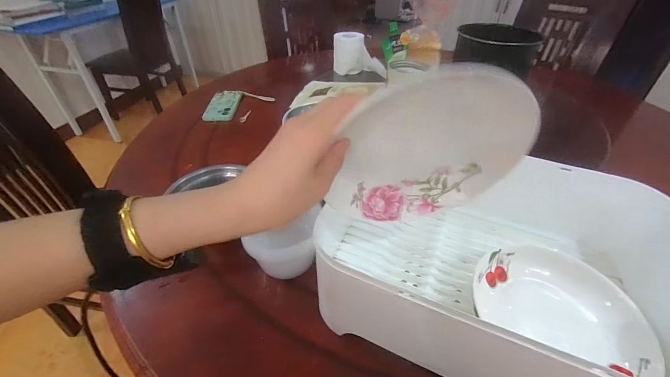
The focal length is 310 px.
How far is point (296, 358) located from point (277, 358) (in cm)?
2.4

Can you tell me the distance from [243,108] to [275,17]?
2.287ft

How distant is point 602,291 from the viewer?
1.167 ft

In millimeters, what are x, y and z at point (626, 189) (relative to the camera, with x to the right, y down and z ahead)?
(361, 2, 385)

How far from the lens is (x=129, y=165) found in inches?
25.10

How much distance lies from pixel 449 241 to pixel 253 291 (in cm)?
30.3

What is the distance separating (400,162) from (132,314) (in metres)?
0.397

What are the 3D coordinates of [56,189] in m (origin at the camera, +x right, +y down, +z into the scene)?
(-0.925, 0.005, 1.028)

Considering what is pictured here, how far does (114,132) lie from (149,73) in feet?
1.837

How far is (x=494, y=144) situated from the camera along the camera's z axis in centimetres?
29.4

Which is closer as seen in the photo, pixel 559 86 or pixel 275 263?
pixel 275 263

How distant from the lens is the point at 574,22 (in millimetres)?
1155

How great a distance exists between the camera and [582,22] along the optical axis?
1144 millimetres

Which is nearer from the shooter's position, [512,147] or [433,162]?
[512,147]

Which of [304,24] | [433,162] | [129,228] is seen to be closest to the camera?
[129,228]

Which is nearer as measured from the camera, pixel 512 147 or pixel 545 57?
pixel 512 147

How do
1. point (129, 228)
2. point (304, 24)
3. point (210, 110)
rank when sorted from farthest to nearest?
point (304, 24) → point (210, 110) → point (129, 228)

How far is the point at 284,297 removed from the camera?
0.440 metres

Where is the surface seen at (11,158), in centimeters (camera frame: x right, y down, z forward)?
(-94.1, -8.7, 90.0)

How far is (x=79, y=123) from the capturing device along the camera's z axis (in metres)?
2.109

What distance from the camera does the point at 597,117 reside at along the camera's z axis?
42.12 inches

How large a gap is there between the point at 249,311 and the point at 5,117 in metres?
0.996

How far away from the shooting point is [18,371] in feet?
3.244
